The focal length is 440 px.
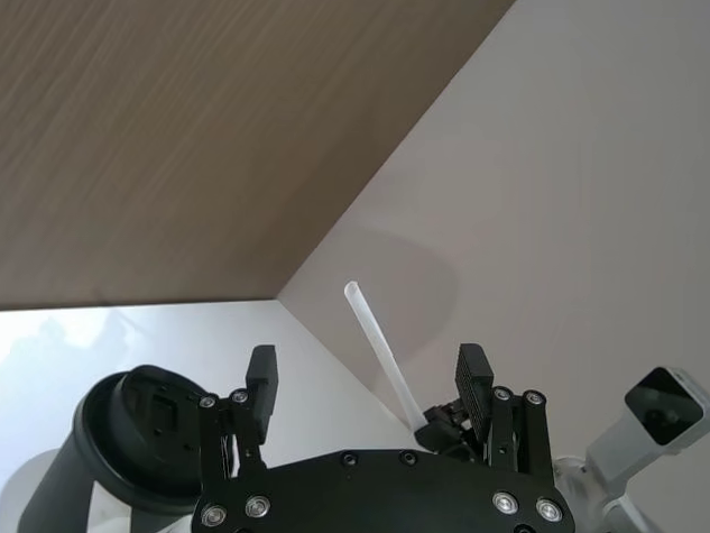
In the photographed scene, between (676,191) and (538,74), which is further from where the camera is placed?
(538,74)

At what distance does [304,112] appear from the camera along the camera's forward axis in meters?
0.50

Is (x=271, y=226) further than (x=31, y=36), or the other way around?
(x=271, y=226)

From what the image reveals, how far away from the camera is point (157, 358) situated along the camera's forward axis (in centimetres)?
45.5

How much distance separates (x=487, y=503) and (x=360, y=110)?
1.835ft

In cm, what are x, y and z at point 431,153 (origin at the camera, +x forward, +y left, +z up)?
(75.5, -13.0, 19.4)

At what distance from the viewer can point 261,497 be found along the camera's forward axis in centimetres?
11.8

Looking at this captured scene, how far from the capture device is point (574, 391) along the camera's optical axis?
0.69 metres

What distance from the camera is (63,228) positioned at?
1.160 ft

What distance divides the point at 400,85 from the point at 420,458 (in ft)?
1.97

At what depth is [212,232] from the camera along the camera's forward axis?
0.53 metres

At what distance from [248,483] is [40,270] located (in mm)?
342

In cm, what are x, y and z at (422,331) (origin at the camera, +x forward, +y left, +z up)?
(77.2, -11.7, -11.3)

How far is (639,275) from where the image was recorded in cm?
64.2

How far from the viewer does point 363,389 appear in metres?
0.79

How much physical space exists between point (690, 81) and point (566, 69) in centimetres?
15.7

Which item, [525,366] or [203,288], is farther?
[525,366]
